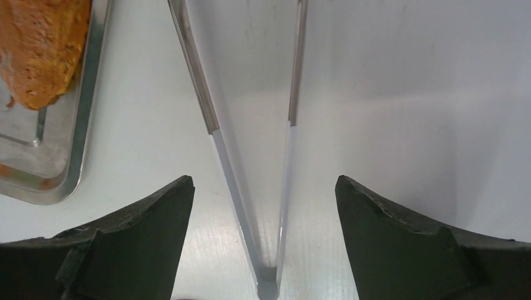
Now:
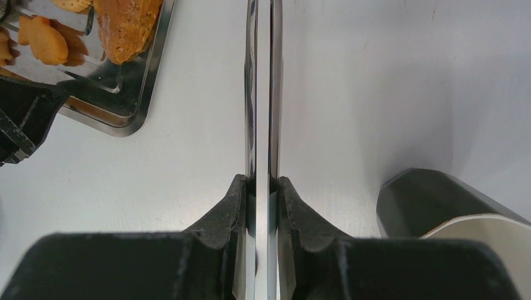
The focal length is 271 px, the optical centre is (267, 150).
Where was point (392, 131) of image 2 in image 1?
[390, 183]
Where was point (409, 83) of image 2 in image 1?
[408, 128]
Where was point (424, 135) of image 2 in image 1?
[426, 186]
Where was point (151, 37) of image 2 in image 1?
[78, 74]
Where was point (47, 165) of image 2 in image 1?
out of view
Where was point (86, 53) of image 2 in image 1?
out of view
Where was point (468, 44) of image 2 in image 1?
[473, 82]
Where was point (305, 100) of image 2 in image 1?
[285, 151]
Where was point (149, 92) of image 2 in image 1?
[81, 146]
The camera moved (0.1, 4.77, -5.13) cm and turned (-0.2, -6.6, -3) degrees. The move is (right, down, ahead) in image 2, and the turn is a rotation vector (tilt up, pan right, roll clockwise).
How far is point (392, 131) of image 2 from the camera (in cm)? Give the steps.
In image 1: (390, 183)
Lens distortion: small
With the camera's turn undone = (390, 183) rotated by (0.2, 6.6, 3) degrees = (428, 192)
Parallax in y = 192 - 131 = 61 px
Pixels from centre = 192 - 150 = 42 px
Depth = (focal length * move down - pixels from centre * move ahead) / parallax = (271 * 4.77 - 42 * (-5.13)) / 61 = (1292.67 - (-215.46)) / 61 = 1508.13 / 61 = 24.7 cm
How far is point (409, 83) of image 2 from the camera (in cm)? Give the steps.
In image 1: (408, 128)
Lens distortion: small
With the camera's turn undone = (408, 128) rotated by (0.2, 6.6, 3) degrees = (452, 134)
Parallax in y = 134 - 83 = 51 px
Pixels from centre = 134 - 150 = -16 px
Depth = (focal length * move down - pixels from centre * move ahead) / parallax = (271 * 4.77 - (-16) * (-5.13)) / 51 = (1292.67 - 82.08) / 51 = 1210.59 / 51 = 23.7 cm
